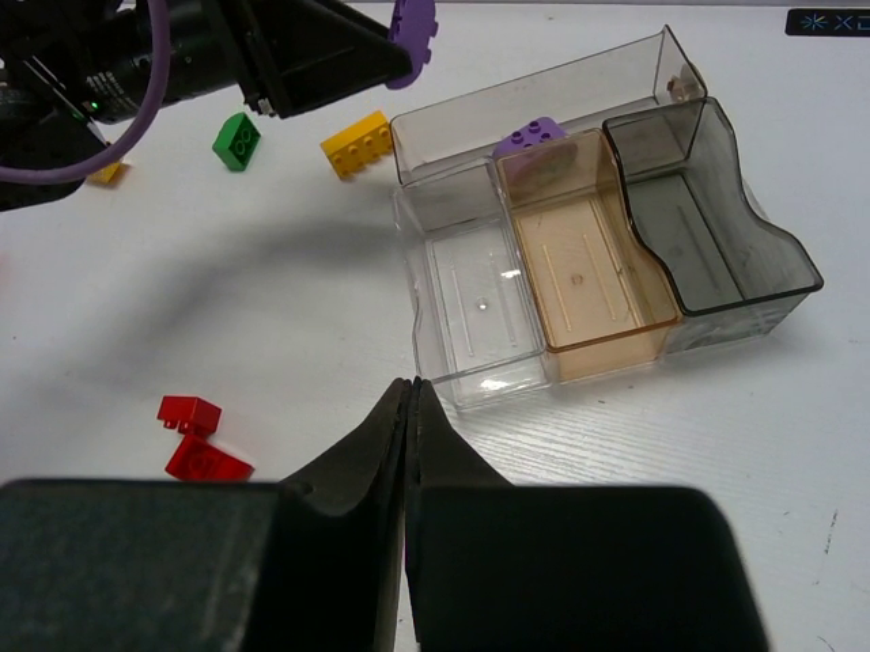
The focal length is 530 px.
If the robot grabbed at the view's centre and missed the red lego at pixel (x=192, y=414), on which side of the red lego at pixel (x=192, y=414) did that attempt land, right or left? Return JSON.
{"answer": "right"}

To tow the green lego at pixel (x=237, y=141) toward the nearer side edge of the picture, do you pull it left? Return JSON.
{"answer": "yes"}

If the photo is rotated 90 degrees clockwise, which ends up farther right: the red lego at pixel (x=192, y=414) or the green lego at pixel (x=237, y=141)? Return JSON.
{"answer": "the green lego"}

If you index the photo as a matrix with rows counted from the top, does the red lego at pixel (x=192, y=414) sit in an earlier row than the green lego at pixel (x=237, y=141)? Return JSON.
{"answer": "no"}

